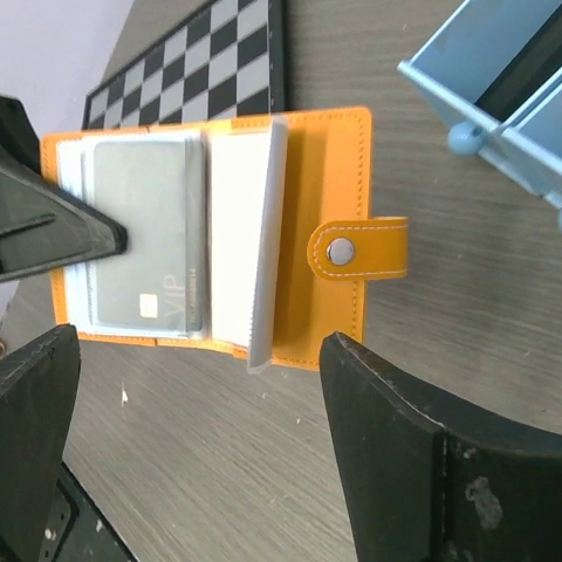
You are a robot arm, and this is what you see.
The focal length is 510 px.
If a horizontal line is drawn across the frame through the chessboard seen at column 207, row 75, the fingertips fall below it.
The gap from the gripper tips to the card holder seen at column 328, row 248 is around 5.7 centimeters.
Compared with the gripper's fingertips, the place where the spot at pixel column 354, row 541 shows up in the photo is lower.
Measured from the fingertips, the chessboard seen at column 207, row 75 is 40.5 centimeters away.
